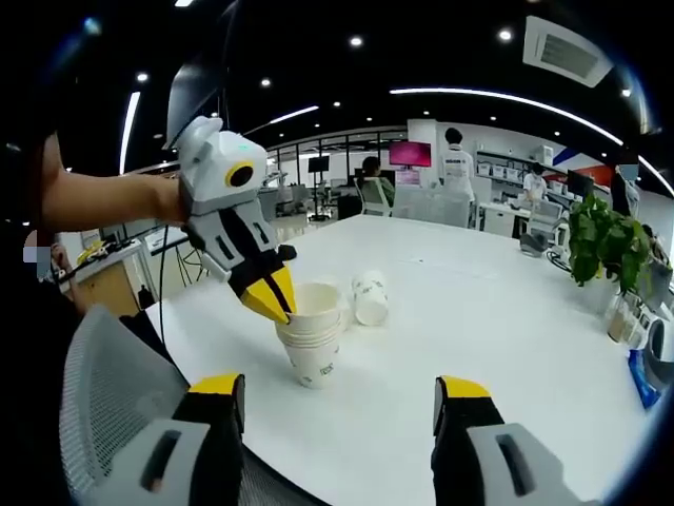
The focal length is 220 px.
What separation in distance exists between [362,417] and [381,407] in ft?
0.087

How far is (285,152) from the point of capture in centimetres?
517.1

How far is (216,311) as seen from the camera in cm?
41.5

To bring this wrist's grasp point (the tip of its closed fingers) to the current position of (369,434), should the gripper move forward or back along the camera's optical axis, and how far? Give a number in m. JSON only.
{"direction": "forward", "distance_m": 0.061}

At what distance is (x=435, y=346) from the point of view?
309 mm

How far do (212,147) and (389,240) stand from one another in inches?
29.13

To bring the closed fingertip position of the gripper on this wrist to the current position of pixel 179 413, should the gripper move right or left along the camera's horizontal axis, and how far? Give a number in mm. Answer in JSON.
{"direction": "left", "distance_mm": 74}

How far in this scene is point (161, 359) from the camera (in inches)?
10.03

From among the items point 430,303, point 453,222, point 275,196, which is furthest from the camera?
point 275,196

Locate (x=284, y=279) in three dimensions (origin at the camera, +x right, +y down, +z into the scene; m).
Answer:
(-0.051, 0.009, 0.210)

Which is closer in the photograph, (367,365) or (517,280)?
(367,365)

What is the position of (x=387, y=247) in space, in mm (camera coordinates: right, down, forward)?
(168, -79, 747)

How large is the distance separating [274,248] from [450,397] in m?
0.195

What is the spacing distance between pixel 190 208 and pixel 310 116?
19.566 feet

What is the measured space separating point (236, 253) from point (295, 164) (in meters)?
5.892

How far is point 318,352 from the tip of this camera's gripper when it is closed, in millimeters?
99

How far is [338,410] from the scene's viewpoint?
22.1 centimetres

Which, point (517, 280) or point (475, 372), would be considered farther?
point (517, 280)

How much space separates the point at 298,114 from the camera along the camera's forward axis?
149.79 inches

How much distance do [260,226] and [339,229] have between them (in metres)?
0.805

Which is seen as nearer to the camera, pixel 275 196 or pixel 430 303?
pixel 430 303

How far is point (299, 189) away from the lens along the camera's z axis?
16.681 ft

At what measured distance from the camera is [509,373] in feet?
0.743

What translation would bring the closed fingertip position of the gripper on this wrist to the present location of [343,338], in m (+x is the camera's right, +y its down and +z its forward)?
(-0.002, 0.054, 0.214)

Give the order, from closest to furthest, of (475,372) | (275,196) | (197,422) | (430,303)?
(197,422) < (475,372) < (430,303) < (275,196)

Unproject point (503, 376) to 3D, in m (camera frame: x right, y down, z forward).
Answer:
(0.237, 0.152, 0.224)

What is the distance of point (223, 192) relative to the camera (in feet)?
0.548
